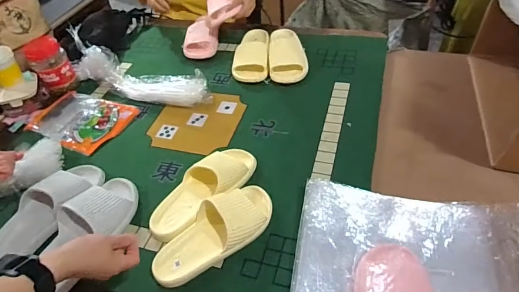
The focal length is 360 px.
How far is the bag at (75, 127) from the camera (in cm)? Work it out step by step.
Opposite edges: (26, 128), (139, 109)
Real size ≈ 30.1 cm
Size in pixels = √((139 − 26)² + (128 − 109)²) = 115 px
Distance from the camera = focal length × real size / size in pixels = 360 × 30.1 / 115 = 94.2 cm
